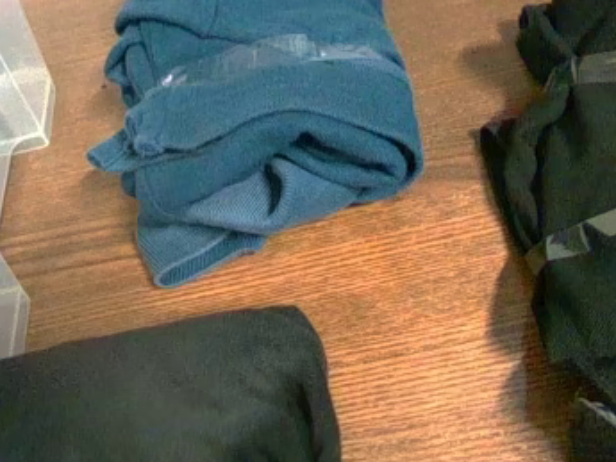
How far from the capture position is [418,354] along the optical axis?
0.724 feet

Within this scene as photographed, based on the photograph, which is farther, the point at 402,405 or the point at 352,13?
the point at 352,13

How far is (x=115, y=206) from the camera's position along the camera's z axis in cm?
28.2

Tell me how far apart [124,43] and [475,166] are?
0.18 meters

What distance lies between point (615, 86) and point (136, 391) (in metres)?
0.22

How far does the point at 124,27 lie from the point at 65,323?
0.15 m

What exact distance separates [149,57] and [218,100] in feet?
0.21

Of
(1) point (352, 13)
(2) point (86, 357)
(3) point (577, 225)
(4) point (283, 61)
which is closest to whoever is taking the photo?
(2) point (86, 357)

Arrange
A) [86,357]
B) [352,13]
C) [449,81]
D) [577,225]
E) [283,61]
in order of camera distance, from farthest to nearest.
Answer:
[449,81] → [352,13] → [283,61] → [577,225] → [86,357]

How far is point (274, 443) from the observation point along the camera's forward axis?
0.17 meters

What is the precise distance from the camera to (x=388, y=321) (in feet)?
0.76

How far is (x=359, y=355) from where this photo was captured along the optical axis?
22.2cm

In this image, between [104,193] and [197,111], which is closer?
[197,111]

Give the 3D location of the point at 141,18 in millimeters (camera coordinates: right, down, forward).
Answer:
(-79, -101, 268)

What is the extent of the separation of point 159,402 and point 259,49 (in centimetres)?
15.2

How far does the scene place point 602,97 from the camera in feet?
0.81

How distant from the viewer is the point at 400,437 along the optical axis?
0.20 m

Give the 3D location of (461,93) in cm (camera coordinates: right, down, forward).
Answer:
(7.7, -7.0, 30.4)

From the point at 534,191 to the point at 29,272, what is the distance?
228 mm

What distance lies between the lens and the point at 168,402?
18.0 centimetres

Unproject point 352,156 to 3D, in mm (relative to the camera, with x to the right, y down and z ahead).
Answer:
(17, -30, 233)

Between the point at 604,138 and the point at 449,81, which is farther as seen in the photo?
the point at 449,81

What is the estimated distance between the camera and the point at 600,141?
0.781 ft
